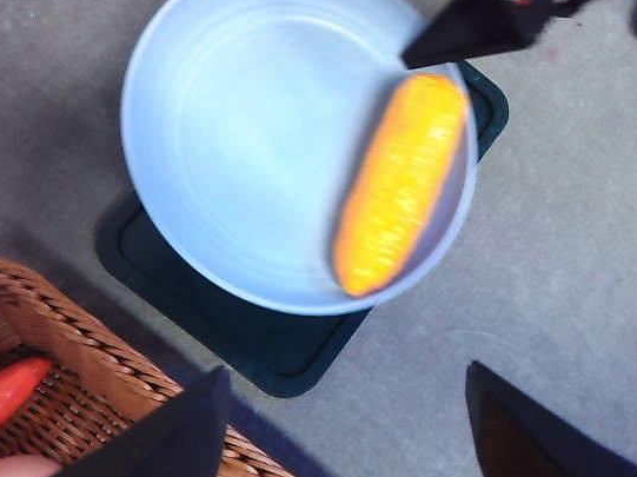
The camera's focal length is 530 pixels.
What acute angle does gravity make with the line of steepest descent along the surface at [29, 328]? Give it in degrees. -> 27 degrees
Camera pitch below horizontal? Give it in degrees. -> 76 degrees
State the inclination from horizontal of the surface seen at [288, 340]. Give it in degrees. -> 2 degrees
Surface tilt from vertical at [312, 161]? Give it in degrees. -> 69 degrees
